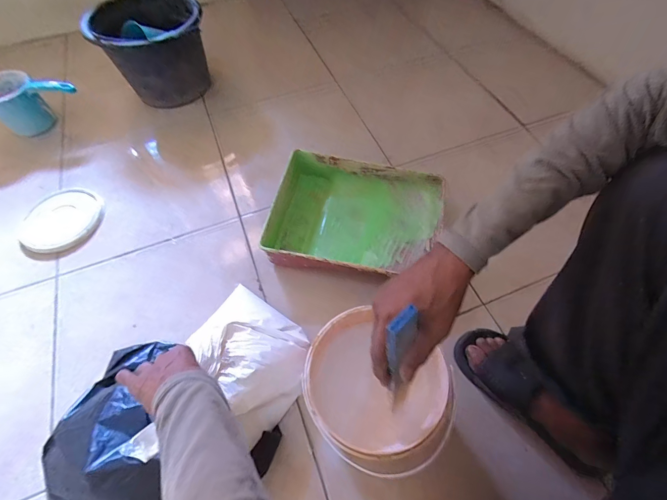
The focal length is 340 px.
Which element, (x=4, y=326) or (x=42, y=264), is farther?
(x=42, y=264)

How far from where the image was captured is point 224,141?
98.5 centimetres

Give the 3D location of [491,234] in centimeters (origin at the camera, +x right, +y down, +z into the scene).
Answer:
(14.4, -1.5, 30.5)

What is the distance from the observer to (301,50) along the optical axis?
4.585 ft

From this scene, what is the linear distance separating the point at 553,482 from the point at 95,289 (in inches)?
35.49

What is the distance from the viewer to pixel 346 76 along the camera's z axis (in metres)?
1.38

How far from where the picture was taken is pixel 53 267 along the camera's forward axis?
74.9 centimetres

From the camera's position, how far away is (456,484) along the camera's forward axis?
516mm

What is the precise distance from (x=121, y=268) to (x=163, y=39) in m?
0.57

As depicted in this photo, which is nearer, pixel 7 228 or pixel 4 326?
pixel 4 326

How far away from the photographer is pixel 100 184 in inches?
34.43

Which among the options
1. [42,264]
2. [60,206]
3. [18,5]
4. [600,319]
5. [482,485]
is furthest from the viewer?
[18,5]

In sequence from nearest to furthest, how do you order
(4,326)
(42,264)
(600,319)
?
(600,319), (4,326), (42,264)

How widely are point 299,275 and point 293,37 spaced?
115.7cm

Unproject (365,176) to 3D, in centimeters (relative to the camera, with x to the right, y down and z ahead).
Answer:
(7.7, -17.7, 79.9)

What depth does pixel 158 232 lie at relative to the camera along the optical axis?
2.604 ft

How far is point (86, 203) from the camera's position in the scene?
0.84m

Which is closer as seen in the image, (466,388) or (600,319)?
(600,319)

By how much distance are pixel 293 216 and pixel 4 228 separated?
0.68 m

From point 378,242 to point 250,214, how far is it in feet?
1.05

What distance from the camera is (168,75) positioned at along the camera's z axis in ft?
3.04

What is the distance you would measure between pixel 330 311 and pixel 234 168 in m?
0.46

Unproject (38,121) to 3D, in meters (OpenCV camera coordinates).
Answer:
(-0.831, -0.363, 0.962)
